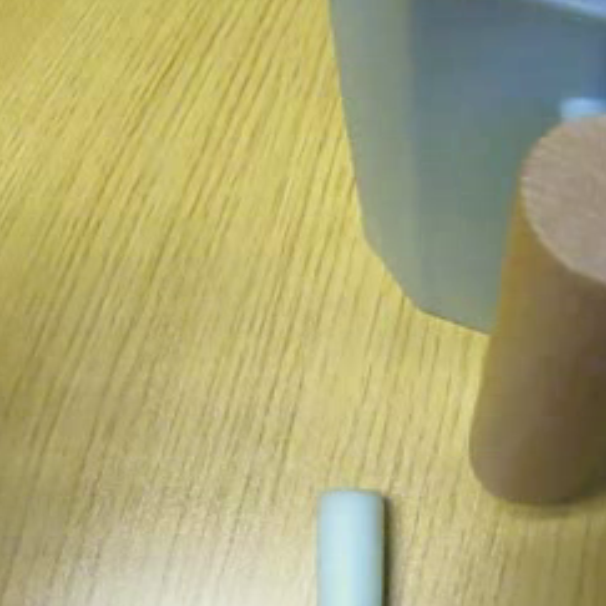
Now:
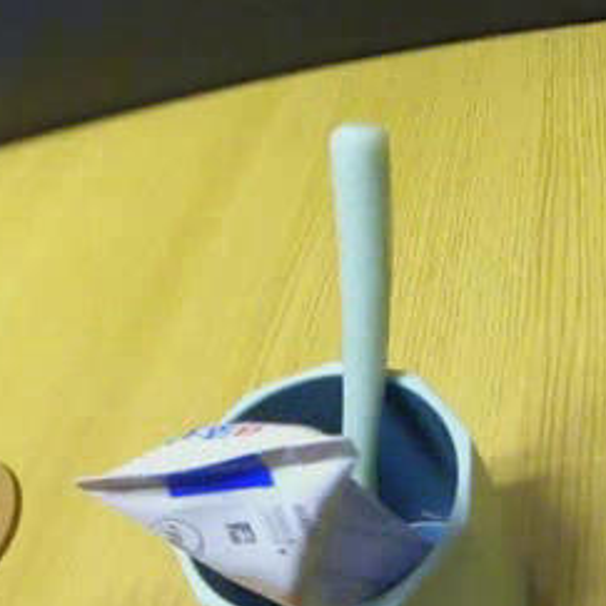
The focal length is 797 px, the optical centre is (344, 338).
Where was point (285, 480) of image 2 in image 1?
moved
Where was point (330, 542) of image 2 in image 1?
moved
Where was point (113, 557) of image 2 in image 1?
[33, 141]
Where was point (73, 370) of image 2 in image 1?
out of view
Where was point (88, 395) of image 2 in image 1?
out of view
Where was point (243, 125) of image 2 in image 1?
out of view
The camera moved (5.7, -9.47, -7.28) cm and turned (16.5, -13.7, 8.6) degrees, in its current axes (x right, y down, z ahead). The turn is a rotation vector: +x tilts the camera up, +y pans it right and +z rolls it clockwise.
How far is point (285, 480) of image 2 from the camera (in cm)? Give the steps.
Match in image 1: it moved, so can't triangulate
Estimated depth ≈ 13.0 cm
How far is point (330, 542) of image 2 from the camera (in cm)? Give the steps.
Match in image 1: it moved, so can't triangulate
Estimated depth ≈ 14.0 cm
